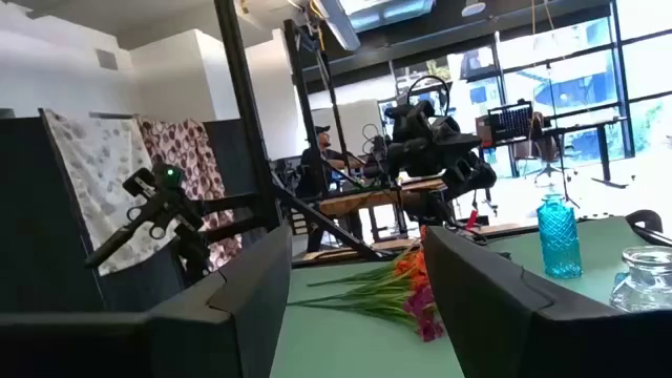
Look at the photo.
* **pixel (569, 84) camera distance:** 4.07m
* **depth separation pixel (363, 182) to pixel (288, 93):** 1.68m
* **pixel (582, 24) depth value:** 4.01m
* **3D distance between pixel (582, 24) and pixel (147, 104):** 5.19m
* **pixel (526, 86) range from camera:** 4.20m
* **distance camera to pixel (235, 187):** 3.92m
